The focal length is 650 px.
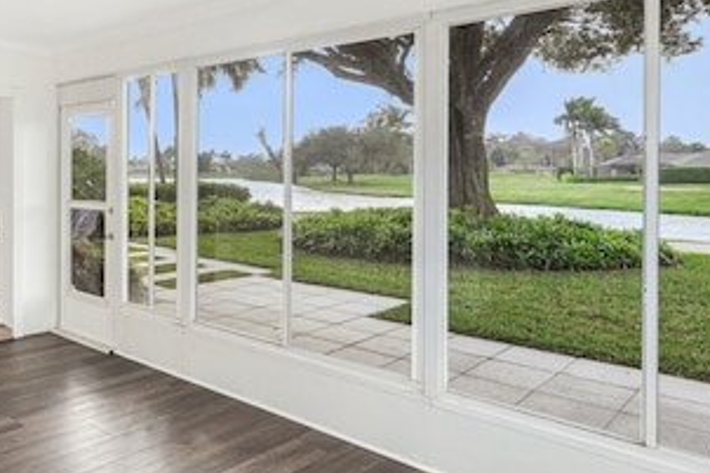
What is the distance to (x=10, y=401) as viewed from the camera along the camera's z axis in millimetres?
3759

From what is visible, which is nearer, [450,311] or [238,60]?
[450,311]

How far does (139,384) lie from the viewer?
4.19 meters

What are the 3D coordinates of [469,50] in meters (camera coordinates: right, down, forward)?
(0.53, -0.91, 3.18)

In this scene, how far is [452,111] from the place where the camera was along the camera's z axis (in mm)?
3223

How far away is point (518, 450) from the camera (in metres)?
3.02

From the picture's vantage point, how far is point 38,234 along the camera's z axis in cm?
523

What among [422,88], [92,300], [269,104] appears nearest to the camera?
[422,88]

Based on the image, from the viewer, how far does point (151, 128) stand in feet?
14.8

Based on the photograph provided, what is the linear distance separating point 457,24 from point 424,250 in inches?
43.4

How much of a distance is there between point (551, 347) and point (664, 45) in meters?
1.40

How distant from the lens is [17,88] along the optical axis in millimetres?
4911

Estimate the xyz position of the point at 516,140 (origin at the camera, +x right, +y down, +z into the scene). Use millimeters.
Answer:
(729, -468, 3168)

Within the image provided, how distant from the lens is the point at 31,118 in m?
5.04

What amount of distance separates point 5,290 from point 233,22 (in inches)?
123

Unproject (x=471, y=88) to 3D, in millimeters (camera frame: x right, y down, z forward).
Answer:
(539, -730, 3203)

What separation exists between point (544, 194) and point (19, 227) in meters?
4.17

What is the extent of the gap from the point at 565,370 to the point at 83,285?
12.4 ft

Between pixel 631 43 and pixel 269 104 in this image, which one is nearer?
pixel 631 43

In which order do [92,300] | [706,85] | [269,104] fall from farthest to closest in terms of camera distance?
[92,300]
[269,104]
[706,85]

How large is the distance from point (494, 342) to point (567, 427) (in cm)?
50

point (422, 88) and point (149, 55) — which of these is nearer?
point (422, 88)

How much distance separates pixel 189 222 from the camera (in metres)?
4.30
